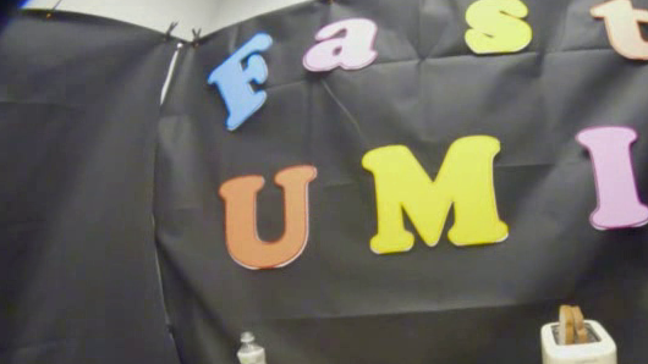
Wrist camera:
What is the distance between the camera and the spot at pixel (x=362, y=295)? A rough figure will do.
991 mm
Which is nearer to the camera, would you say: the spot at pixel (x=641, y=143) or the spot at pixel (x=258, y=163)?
the spot at pixel (x=641, y=143)
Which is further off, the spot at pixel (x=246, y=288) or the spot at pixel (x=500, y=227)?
the spot at pixel (x=246, y=288)
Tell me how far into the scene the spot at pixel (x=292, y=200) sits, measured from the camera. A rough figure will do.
1128 mm
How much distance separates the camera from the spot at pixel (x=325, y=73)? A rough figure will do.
1183 mm
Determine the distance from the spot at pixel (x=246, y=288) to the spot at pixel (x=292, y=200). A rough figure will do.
317 mm
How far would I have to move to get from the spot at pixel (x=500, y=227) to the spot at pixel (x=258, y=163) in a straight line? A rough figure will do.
733 mm
